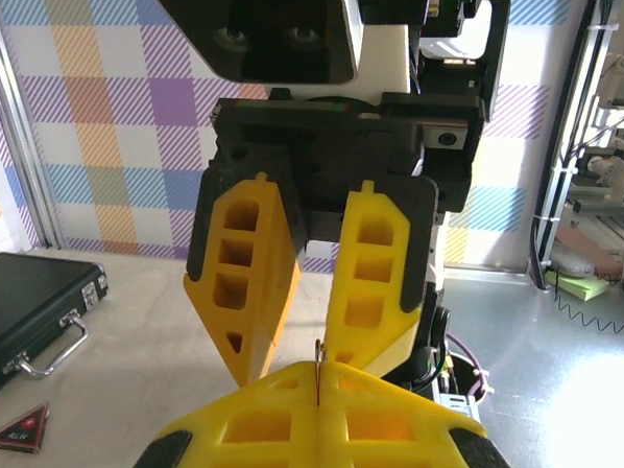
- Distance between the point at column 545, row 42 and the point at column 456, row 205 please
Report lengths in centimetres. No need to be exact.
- Roughly 62 cm.
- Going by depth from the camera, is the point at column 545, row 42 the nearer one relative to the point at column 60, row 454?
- no
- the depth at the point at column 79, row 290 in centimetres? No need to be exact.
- Around 63 cm.
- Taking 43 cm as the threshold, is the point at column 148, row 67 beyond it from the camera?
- yes
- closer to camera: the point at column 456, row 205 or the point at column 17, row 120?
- I'd say the point at column 456, row 205.
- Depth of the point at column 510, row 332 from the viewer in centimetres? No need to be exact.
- The point at column 510, row 332 sits about 62 cm away.
